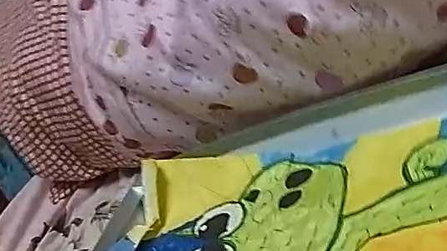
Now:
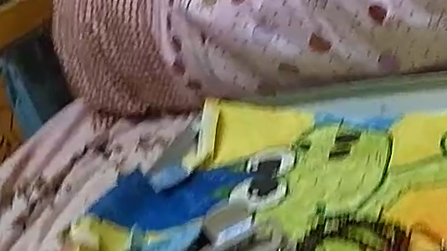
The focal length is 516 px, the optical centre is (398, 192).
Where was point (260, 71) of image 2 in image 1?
[192, 116]
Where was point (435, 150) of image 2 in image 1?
[396, 180]
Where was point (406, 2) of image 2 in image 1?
[327, 5]
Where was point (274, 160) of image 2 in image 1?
[222, 217]
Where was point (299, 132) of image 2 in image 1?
[246, 179]
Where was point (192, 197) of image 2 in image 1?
out of view
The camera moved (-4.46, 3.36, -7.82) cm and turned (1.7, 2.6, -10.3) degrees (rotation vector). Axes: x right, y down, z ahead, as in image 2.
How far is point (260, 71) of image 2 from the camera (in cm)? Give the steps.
Match in image 1: (192, 116)
Lens distortion: too large to triangulate
Depth by eye ≈ 48.3 cm
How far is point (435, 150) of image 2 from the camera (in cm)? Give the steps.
Match in image 1: (396, 180)
Lens distortion: small
Without the rotation = (396, 180) rotated by (-1.7, -2.6, 10.3) degrees = (373, 193)
Parallax in x = 373 - 435 = -62 px
Pixels from centre = 373 - 398 = -25 px
Depth = (focal length * move right - pixels from centre * move ahead) / parallax = (516 * (-4.46) - (-25) * (-7.82)) / (-62) = (-2301.36 - 195.5) / (-62) = -2496.86 / (-62) = 40.3 cm
